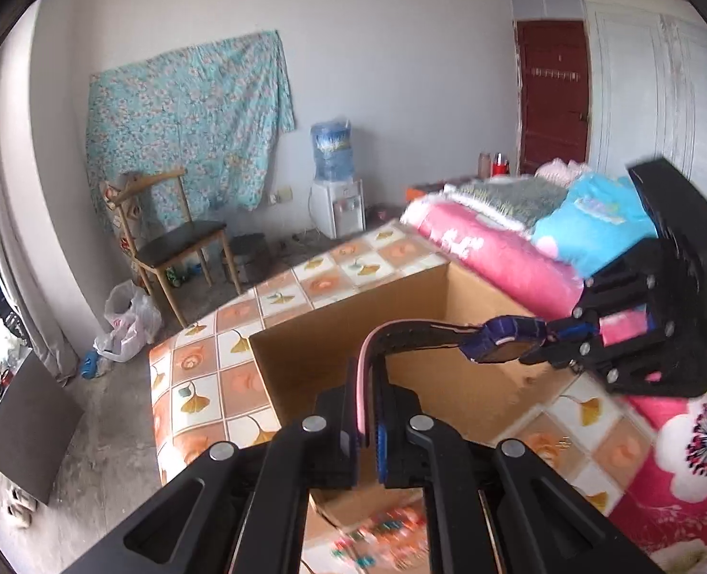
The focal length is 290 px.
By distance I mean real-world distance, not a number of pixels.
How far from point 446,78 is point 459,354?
2.381 metres

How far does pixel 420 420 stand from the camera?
7.7cm

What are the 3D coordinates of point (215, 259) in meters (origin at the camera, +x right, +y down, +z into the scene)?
(-0.840, -0.172, 1.659)

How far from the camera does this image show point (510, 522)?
43mm

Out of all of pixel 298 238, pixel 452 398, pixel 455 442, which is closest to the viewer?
pixel 455 442

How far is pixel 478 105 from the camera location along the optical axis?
2.100 metres

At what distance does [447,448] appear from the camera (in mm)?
64

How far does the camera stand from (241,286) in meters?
1.451

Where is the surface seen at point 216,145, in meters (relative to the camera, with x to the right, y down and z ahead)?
(-0.826, -0.856, 1.497)

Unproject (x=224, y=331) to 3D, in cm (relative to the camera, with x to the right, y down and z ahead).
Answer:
(-24.6, 8.3, 51.8)

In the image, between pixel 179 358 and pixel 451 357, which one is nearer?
pixel 451 357

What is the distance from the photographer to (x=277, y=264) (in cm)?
174.1

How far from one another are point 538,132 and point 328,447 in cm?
325.2

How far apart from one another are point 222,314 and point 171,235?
93.4 centimetres

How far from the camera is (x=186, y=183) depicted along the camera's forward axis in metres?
1.522

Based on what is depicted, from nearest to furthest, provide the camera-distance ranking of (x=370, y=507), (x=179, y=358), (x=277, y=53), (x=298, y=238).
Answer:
(x=370, y=507), (x=179, y=358), (x=277, y=53), (x=298, y=238)

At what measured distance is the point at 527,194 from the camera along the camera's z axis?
744 millimetres

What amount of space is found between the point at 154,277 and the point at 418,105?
2174 mm

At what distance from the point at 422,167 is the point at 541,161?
4.499ft

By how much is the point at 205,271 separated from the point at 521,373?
163.2cm

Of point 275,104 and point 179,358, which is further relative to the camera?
point 275,104

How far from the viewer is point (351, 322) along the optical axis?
38.2cm

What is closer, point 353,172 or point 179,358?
point 179,358
